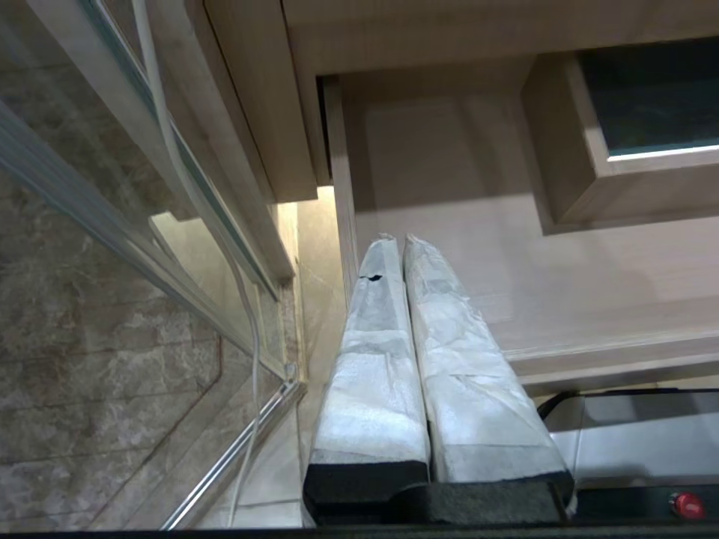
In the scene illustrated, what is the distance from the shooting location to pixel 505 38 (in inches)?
17.63

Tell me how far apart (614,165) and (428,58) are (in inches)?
8.46

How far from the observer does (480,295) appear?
0.566 meters

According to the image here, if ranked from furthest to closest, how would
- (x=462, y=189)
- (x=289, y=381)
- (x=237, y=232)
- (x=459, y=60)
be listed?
(x=289, y=381) → (x=462, y=189) → (x=237, y=232) → (x=459, y=60)

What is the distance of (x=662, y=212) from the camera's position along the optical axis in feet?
1.927

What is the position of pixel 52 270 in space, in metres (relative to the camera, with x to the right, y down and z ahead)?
(-0.532, 0.003, 0.829)

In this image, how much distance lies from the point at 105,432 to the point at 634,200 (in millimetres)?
793

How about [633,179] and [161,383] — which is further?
[161,383]

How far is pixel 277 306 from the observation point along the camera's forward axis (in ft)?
2.556

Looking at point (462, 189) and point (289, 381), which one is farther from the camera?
point (289, 381)

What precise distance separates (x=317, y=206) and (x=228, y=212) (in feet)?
1.264

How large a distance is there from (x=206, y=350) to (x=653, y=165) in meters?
0.664

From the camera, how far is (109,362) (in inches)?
30.20

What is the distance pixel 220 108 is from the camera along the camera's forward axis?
1.338 ft

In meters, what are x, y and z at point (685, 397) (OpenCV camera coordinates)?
(0.368, 0.145, 0.539)

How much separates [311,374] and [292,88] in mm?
471

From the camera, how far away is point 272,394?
2.393 ft

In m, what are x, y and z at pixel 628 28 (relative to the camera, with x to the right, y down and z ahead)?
(0.254, -0.228, 0.456)

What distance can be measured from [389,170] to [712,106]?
0.481m

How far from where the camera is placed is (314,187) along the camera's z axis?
635mm

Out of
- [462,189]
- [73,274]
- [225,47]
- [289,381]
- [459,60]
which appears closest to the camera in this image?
[225,47]

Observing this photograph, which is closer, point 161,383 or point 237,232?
point 237,232

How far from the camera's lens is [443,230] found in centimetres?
59.4
